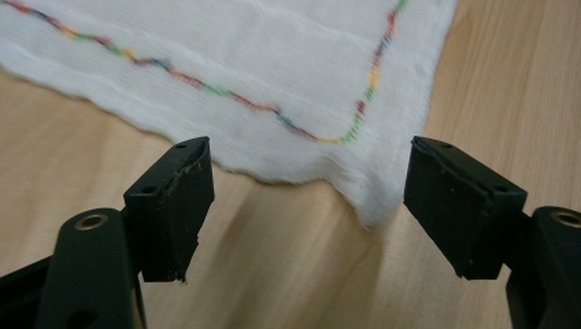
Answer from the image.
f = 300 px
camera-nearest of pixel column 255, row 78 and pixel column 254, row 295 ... Pixel column 254, row 295
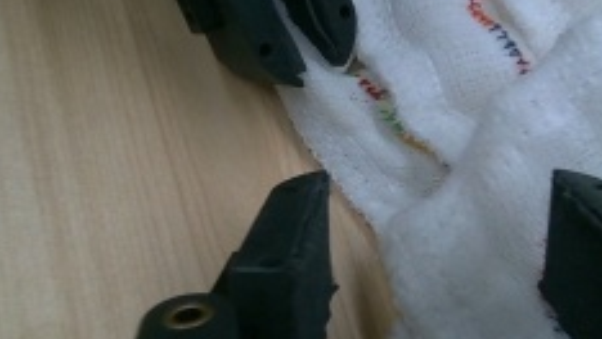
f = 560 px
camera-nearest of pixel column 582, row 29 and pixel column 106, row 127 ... Pixel column 582, row 29
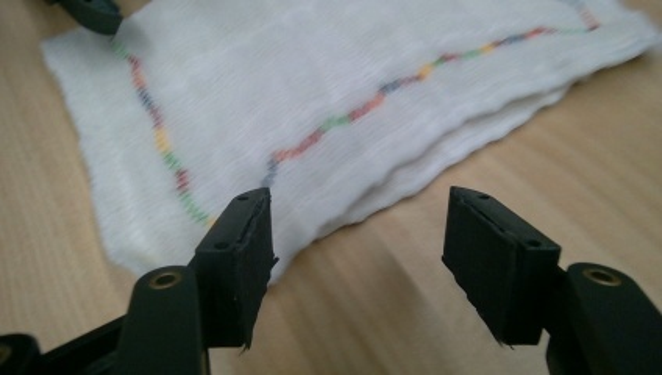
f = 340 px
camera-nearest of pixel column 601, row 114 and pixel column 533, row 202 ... Pixel column 533, row 202
